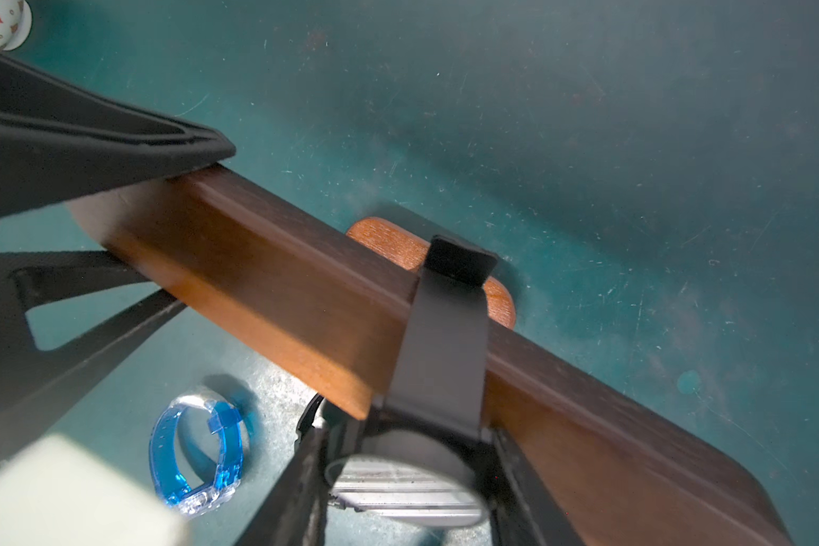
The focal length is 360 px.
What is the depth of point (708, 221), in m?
0.232
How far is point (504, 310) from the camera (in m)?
0.230
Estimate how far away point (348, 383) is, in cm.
11.3
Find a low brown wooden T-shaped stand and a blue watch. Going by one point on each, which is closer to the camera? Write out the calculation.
Low brown wooden T-shaped stand: pixel (667, 509), depth ≈ 8.6 cm
Blue watch: pixel (195, 500), depth ≈ 24.0 cm
Depths: 8.6 < 24.0
Closer: low brown wooden T-shaped stand
